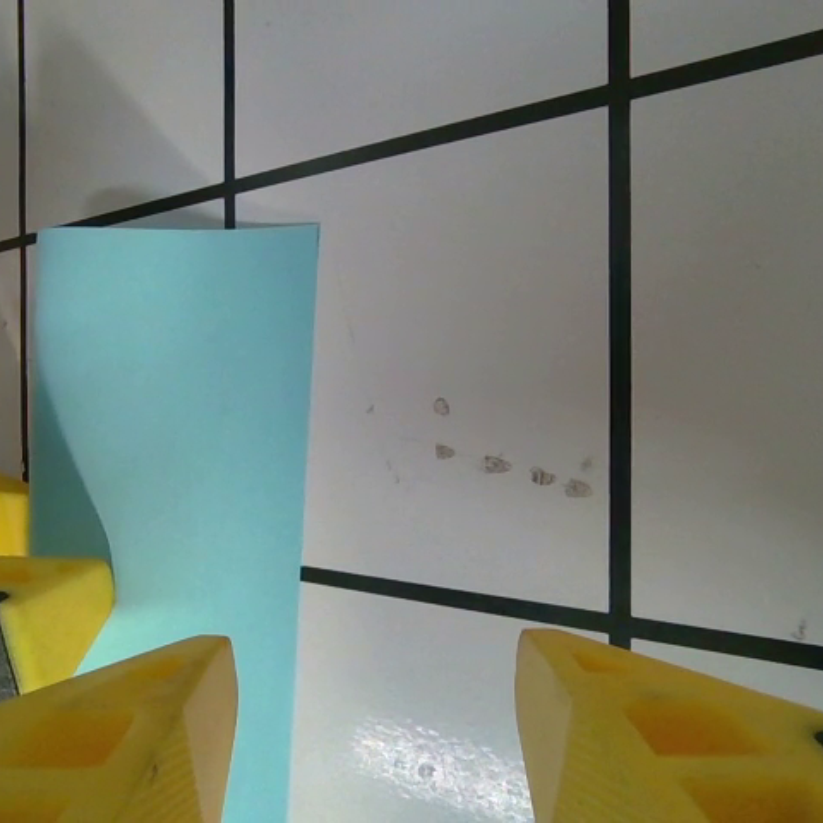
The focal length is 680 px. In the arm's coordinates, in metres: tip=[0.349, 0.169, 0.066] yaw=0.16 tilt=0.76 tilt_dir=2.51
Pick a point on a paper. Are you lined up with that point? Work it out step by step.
Paper: pixel (223, 393)
Spot straight below the gripper: (518, 595)
Error right in the image ~ -0.080 m
Error up in the image ~ 0.046 m
Image right, in the arm's axes = (cos(yaw), sin(yaw)) = (cos(0.16), sin(0.16)) = (0.987, 0.159)
Image up, in the arm's axes = (-sin(yaw), cos(yaw)) = (-0.159, 0.987)
Move = error right * image right + error up * image up = -0.080 * (0.987, 0.159) + 0.046 * (-0.159, 0.987) = (-0.086, 0.033) m
Goal = tip + move = (0.349, 0.169) + (-0.086, 0.033) = (0.263, 0.202) m
Distance to move = sqrt((-0.086)**2 + 0.033**2) = 0.092 m
Lined up (within 0.02 m)? 0.092 >= 0.02, so no
